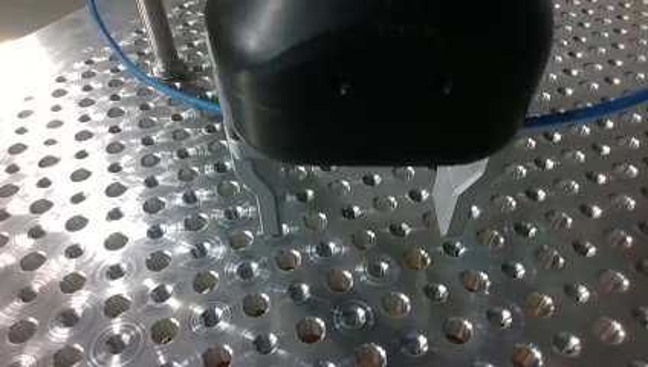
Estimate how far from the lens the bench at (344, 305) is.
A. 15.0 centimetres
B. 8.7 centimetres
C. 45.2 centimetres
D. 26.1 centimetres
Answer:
A. 15.0 centimetres
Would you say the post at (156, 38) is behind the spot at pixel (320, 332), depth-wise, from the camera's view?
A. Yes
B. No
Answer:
A. Yes
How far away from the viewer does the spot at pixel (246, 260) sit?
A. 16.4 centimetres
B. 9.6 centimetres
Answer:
A. 16.4 centimetres
